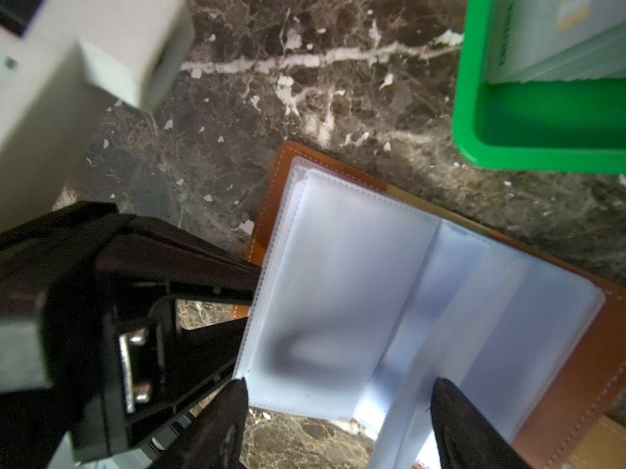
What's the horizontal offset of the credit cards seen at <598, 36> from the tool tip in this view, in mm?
right by 70 mm
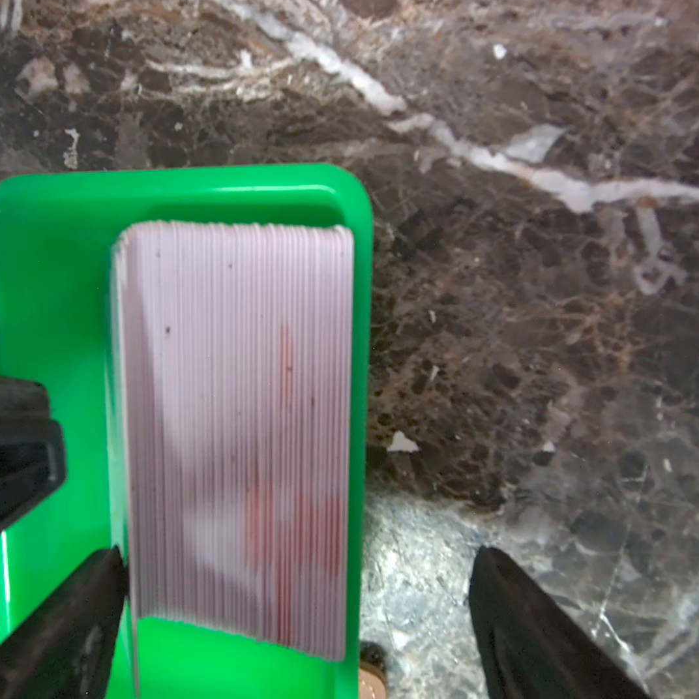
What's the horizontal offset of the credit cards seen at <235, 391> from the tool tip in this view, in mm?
left by 11 mm
